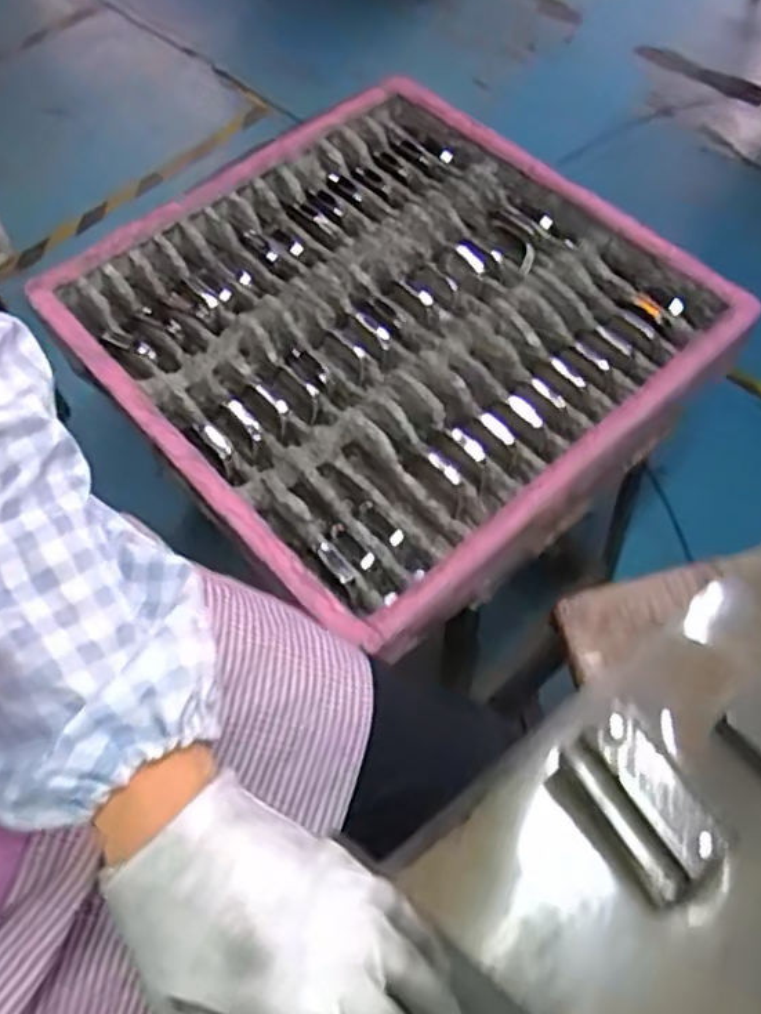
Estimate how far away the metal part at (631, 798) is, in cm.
37.0
